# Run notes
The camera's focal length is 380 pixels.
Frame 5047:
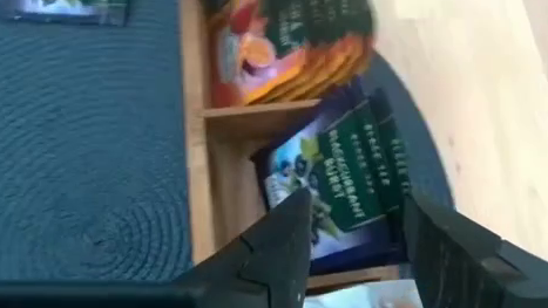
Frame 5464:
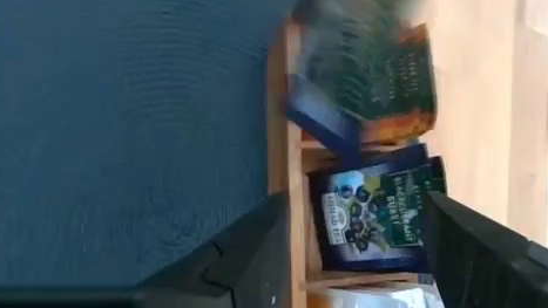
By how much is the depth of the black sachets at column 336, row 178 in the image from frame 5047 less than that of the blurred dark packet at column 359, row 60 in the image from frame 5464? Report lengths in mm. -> 79 mm
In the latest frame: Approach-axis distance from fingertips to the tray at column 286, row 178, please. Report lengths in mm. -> 119 mm
